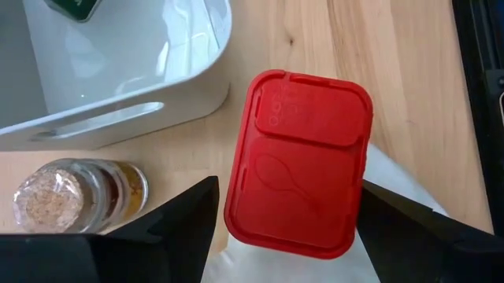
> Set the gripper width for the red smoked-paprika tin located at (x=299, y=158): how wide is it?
Approx. 0.041 meters.
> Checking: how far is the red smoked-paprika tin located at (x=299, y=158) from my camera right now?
Approx. 0.081 meters.
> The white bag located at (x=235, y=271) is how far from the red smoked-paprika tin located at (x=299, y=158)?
Approx. 0.086 meters.
